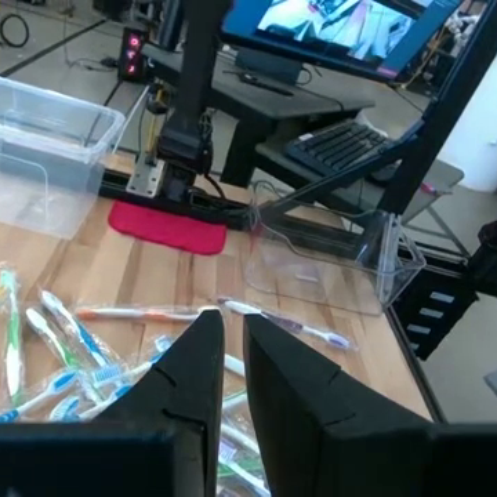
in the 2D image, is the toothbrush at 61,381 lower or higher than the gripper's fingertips Lower.
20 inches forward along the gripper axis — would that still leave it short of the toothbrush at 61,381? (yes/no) No.
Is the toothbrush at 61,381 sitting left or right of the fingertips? Left.
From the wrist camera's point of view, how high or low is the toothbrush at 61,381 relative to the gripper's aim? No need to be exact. Down by 8 inches.
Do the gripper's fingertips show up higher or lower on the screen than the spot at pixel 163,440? Higher.
